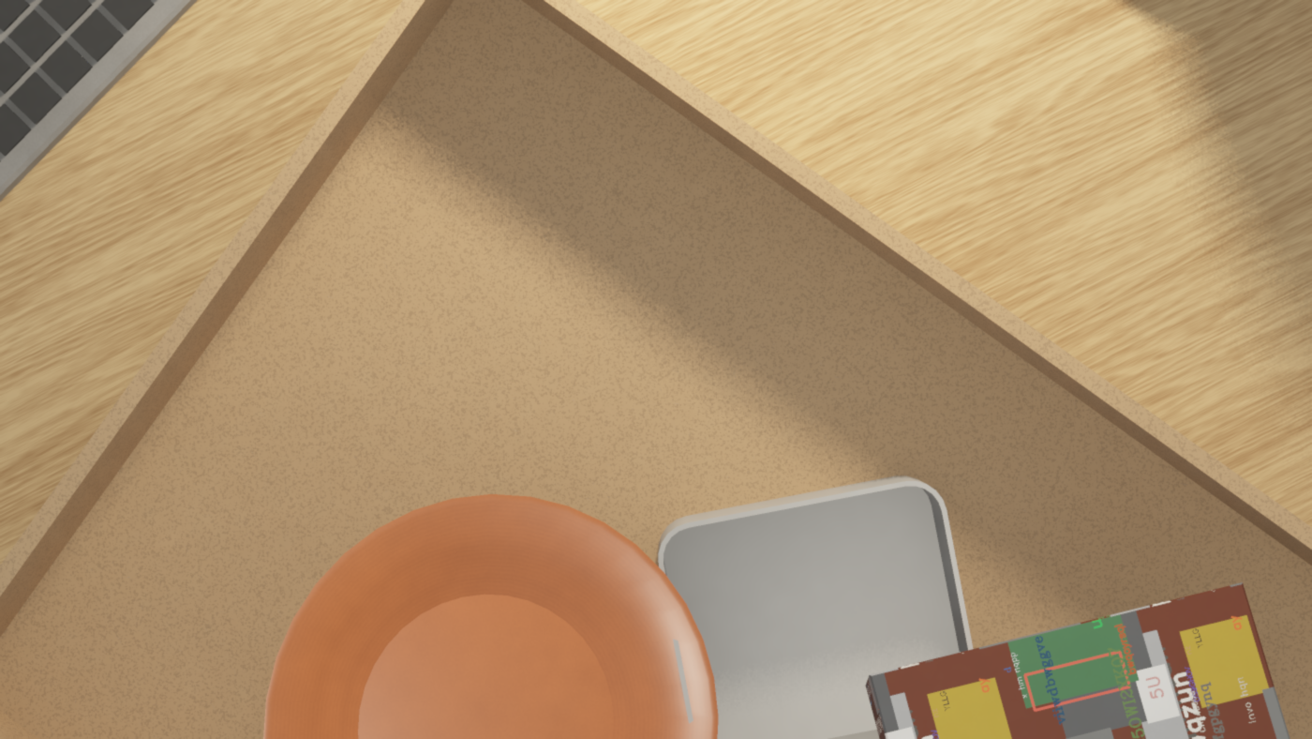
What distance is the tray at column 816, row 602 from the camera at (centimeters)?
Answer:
117.3
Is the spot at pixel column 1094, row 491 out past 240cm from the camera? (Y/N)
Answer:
N
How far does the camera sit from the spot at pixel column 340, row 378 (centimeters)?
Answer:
117.5
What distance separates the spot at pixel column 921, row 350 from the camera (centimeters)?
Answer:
117.5
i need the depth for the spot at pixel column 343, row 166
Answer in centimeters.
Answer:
117.5
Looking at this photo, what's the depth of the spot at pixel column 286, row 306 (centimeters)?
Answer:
117.5
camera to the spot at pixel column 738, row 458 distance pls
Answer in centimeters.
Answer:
117.6
